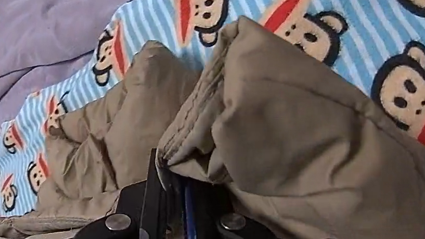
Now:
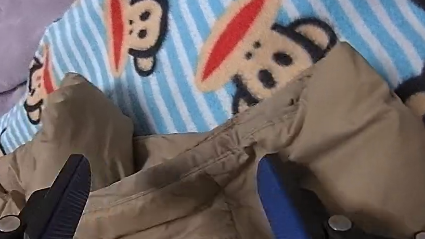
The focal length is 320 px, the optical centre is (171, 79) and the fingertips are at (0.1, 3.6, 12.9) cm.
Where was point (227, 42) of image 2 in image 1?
[273, 24]
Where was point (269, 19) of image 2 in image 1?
[303, 10]
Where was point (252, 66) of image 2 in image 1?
[290, 41]
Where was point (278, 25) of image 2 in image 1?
[308, 14]
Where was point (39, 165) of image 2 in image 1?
[118, 112]
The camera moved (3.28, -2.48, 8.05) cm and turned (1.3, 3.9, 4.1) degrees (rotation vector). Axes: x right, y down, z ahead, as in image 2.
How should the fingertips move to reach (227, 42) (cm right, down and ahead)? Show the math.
In image 1: (273, 24)
Lens distortion: too large to triangulate
Depth by eye ≈ 19.0 cm
Right of the camera = (x − centre x) × depth / focal length = (227 − 171) × 19.0 / 320 = 3.3 cm
Down from the camera = (y − centre y) × depth / focal length = (42 − 79) × 19.0 / 320 = -2.2 cm
Offset = (right, down, depth) − fingertips = (3.3, -2.2, 19.0) − (0.1, 3.6, 12.9) = (3.2, -5.8, 6.1) cm
Would the fingertips close on that exact spot? no
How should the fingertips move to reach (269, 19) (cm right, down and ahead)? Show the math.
In image 1: (303, 10)
Lens distortion: too large to triangulate
Depth by eye ≈ 17.8 cm
Right of the camera ≈ 5.7 cm
Down from the camera ≈ -3.5 cm
Offset = (right, down, depth) − fingertips = (5.7, -3.5, 17.8) − (0.1, 3.6, 12.9) = (5.6, -7.1, 4.9) cm
Would the fingertips close on that exact spot? no
